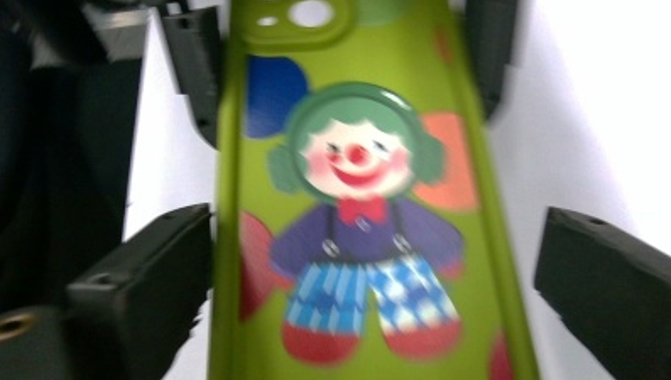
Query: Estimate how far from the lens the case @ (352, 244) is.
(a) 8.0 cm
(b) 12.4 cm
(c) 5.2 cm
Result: a
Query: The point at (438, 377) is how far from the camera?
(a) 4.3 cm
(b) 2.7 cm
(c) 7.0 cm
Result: c
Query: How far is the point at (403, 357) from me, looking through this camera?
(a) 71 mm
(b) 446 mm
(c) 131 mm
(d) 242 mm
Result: a
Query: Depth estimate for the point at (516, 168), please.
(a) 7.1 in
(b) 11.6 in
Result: a
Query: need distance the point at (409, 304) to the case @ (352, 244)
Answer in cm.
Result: 1.7 cm.
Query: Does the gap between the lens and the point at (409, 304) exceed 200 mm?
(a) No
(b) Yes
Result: a
